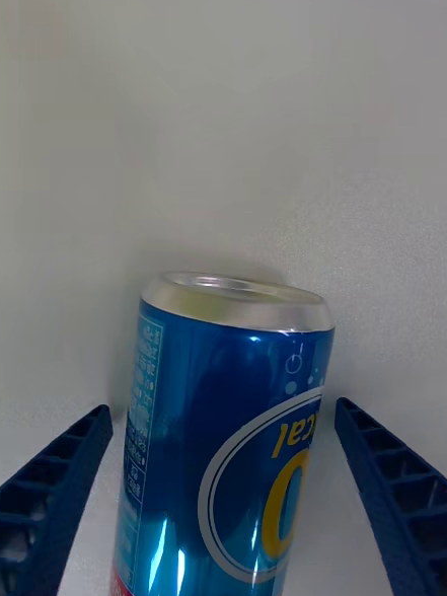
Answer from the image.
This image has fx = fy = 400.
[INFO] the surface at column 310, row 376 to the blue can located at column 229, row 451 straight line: 25 millimetres.
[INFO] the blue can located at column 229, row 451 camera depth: 90 millimetres.
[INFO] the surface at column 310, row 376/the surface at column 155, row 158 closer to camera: The surface at column 310, row 376.
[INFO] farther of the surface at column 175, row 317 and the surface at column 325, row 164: The surface at column 325, row 164.
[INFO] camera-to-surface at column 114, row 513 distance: 144 millimetres.
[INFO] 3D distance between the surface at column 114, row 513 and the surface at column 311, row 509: 72 millimetres.
